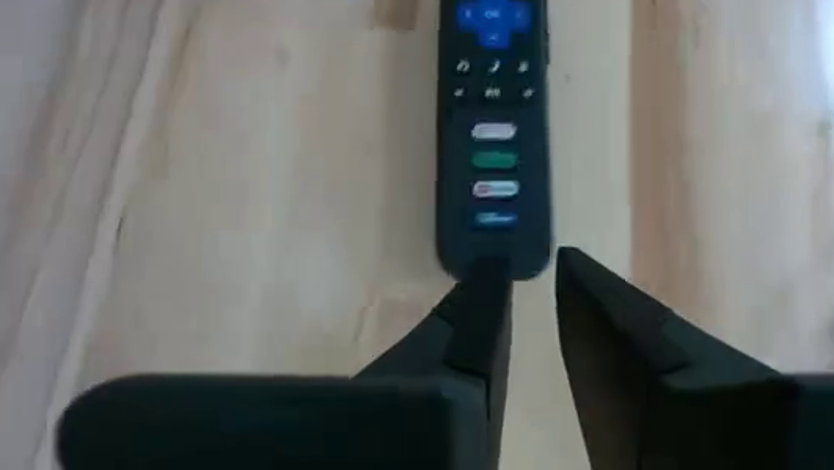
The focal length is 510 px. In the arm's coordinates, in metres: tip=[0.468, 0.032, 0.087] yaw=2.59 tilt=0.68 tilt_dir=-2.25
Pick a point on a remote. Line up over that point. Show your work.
Remote: pixel (492, 91)
Spot straight below the gripper: (498, 311)
Error right in the image ≈ -0.006 m
Error up in the image ≈ 0.074 m
Image right, in the arm's axes = (cos(yaw), sin(yaw)) = (cos(2.59), sin(2.59)) = (-0.852, 0.524)
Image up, in the arm's axes = (-sin(yaw), cos(yaw)) = (-0.524, -0.852)
Move = error right × image right + error up × image up = -0.006 × (-0.852, 0.524) + 0.074 × (-0.524, -0.852) = (-0.034, -0.066) m
Target = tip + move = (0.468, 0.032) + (-0.034, -0.066) = (0.434, -0.034) m
Length of the move = √((-0.034)² + (-0.066)²) = 0.074 m
Lined up already (within 0.02 m)? 0.074 ≥ 0.02, so no
